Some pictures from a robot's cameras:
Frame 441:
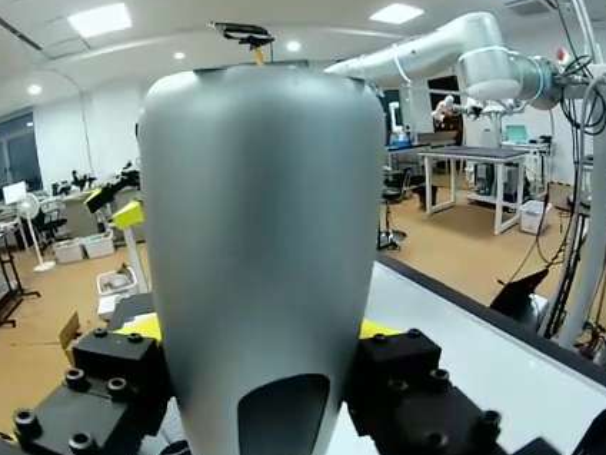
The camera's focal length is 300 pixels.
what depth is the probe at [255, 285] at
Roughly 0.06 m.
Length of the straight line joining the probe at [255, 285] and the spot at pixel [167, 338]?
Roughly 0.03 m.
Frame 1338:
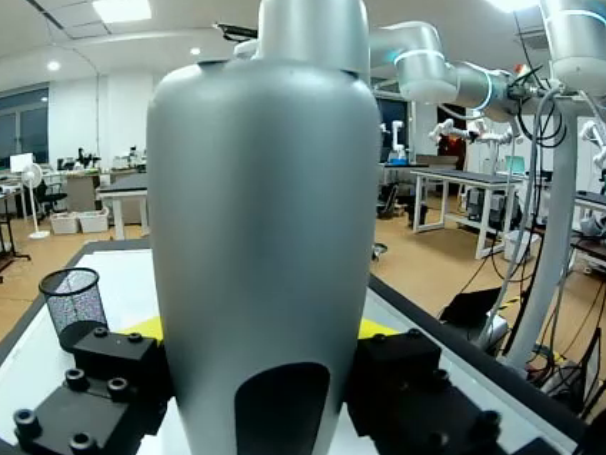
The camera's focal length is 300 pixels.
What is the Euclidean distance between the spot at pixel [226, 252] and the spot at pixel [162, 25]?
Roughly 4.09 m.
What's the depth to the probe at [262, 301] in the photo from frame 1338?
Roughly 0.06 m.
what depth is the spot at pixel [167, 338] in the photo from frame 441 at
Roughly 0.07 m.
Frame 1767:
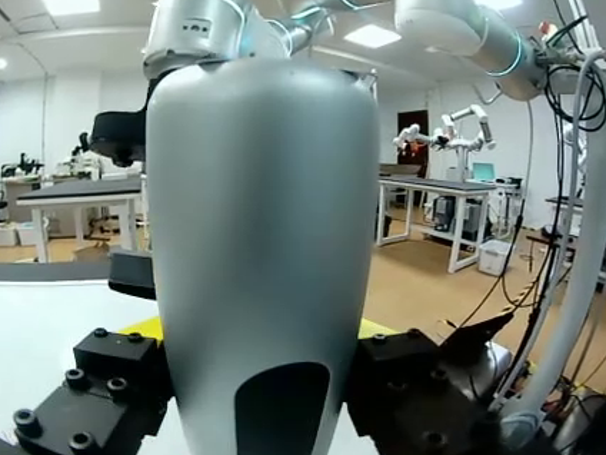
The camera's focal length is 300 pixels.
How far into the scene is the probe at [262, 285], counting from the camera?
Roughly 0.06 m.
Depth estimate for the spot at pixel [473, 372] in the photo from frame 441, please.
Roughly 0.34 m.
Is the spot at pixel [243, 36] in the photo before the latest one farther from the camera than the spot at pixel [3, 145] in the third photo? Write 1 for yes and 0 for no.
0
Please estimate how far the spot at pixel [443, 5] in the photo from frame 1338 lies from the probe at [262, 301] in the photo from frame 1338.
Roughly 3.73 m.
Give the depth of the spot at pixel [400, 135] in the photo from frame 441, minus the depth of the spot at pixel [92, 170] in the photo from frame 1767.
1.46 m.
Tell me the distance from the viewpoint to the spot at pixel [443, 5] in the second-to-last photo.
Roughly 2.40 m.
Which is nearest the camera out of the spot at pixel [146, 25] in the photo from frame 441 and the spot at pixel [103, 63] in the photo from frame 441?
The spot at pixel [146, 25] in the photo from frame 441.
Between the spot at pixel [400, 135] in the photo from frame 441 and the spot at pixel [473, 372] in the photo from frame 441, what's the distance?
Roughly 4.61 m.
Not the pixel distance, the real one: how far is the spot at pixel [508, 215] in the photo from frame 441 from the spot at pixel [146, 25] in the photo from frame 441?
Roughly 4.63 m.
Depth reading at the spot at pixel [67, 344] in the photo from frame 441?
Roughly 1.12 m.
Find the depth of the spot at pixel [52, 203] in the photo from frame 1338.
Roughly 3.67 m.
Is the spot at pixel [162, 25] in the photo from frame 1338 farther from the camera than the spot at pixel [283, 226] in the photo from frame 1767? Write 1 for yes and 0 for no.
1
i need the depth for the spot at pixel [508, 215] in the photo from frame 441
Roughly 2.90 m.
